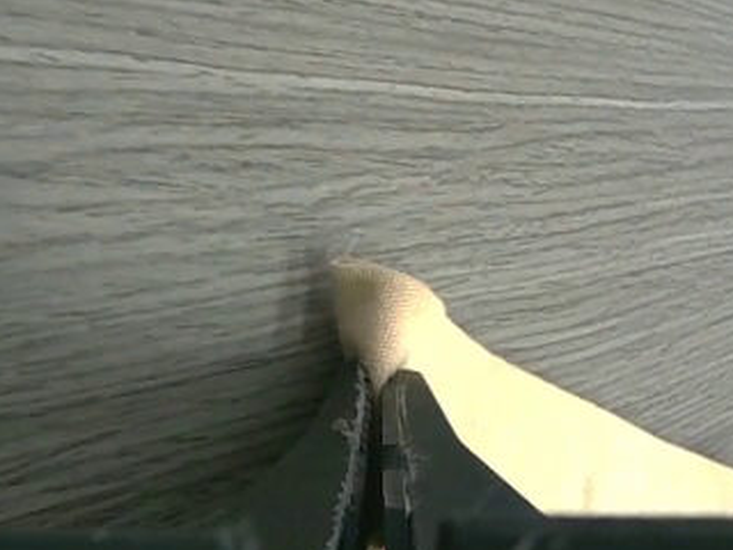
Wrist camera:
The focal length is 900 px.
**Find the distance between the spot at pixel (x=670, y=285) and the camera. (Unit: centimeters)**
23.0 cm

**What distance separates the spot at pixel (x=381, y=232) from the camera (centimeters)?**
16.1 cm

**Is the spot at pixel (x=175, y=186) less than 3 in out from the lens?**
no

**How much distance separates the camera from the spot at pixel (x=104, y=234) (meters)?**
0.125 m

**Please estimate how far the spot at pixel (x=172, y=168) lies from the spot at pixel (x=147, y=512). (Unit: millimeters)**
49 mm

